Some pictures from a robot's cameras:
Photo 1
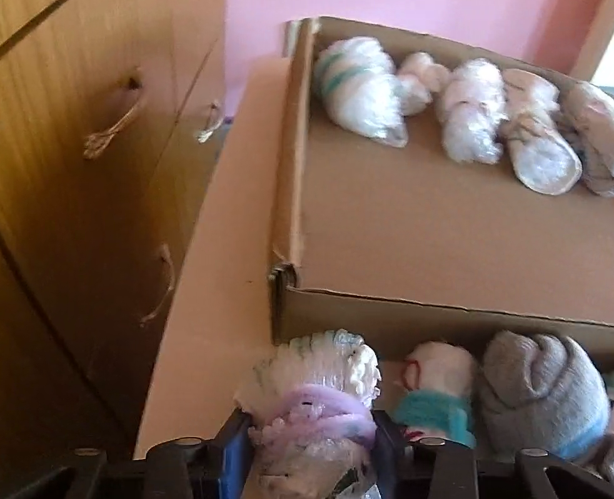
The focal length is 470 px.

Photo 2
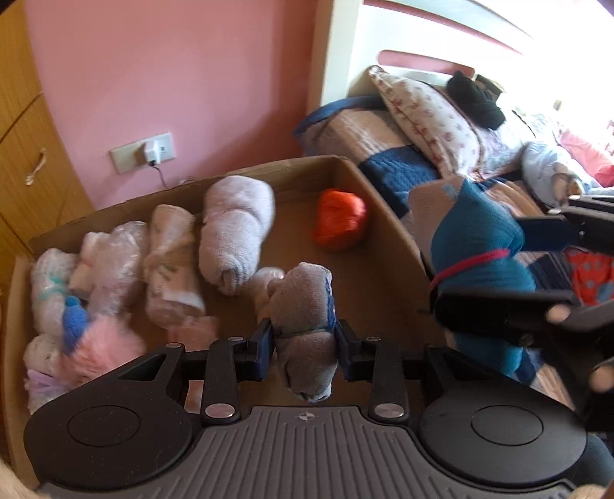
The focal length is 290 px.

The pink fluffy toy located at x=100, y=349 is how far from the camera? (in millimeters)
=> Looks like 133 millimeters.
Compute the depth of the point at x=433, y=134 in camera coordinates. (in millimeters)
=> 539 millimeters, roughly.
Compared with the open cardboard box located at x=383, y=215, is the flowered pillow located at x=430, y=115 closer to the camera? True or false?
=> False.
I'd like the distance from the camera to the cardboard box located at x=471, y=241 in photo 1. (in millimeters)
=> The camera is 237 millimeters from the cardboard box located at x=471, y=241 in photo 1.
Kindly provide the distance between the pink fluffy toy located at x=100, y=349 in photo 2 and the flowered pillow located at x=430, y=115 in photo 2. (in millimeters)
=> They're about 698 millimeters apart.
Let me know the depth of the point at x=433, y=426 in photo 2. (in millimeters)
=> Maybe 52 millimeters.
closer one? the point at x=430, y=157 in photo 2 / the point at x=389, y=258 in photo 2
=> Looks like the point at x=389, y=258 in photo 2.
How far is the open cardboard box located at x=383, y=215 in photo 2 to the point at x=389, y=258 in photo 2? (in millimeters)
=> It's about 33 millimeters.
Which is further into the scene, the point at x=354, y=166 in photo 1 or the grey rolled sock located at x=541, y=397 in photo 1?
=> It's the point at x=354, y=166 in photo 1.
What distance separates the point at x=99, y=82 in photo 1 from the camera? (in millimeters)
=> Somewhere near 309 millimeters.
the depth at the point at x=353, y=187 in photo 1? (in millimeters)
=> Its depth is about 252 millimeters.
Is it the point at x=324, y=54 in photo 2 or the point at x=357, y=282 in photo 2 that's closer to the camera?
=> That's the point at x=357, y=282 in photo 2.
